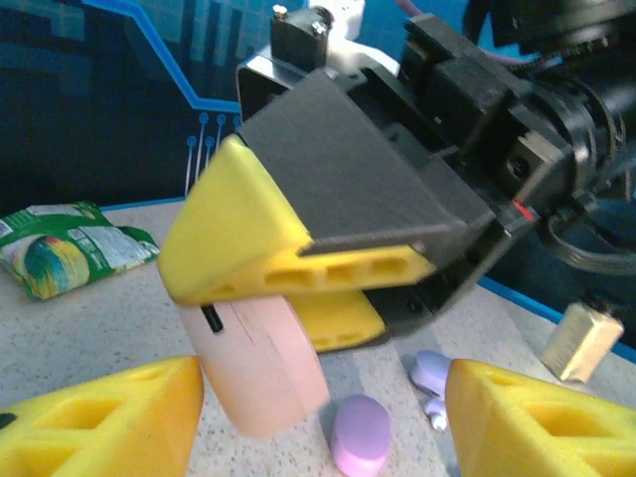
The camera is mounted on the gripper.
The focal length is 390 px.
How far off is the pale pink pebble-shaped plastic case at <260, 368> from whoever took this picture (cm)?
8.9 cm
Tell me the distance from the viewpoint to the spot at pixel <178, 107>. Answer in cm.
59.3 cm
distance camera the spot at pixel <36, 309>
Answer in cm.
33.1 cm
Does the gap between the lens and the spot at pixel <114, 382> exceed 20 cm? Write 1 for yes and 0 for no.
0
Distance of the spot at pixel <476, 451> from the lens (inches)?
2.9 in
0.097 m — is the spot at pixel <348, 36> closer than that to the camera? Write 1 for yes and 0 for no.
0
